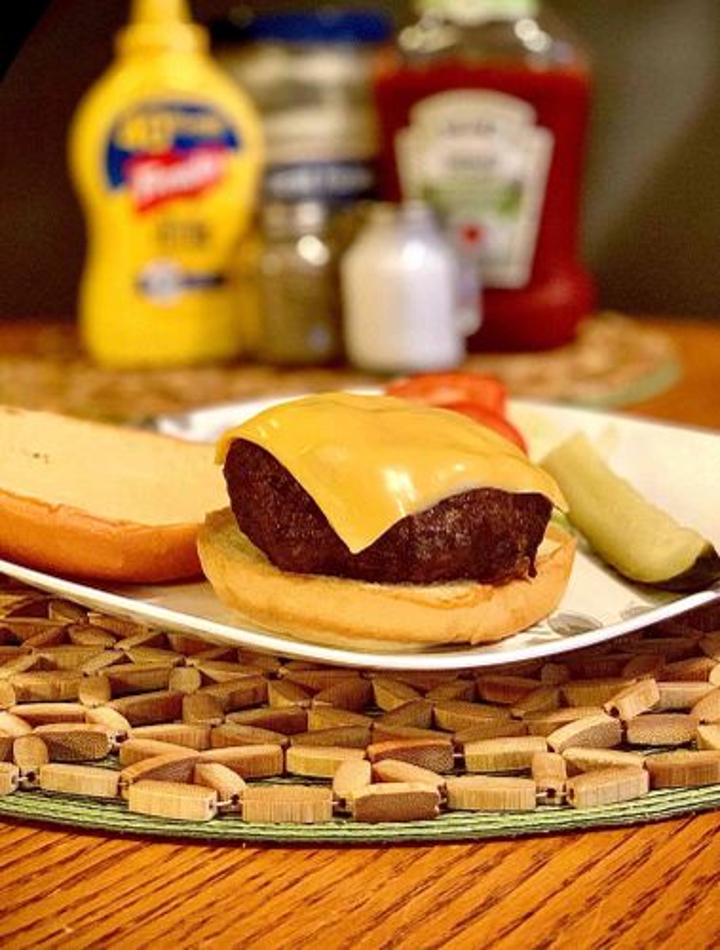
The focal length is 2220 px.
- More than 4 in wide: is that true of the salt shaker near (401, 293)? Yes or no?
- No
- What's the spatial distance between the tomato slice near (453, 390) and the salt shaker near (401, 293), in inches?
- Around 11.9 in
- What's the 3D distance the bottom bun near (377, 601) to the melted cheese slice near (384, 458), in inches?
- Around 1.6 in
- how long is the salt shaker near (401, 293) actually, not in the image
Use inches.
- Around 3.3 in
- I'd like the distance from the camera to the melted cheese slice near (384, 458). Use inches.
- Around 24.5 in
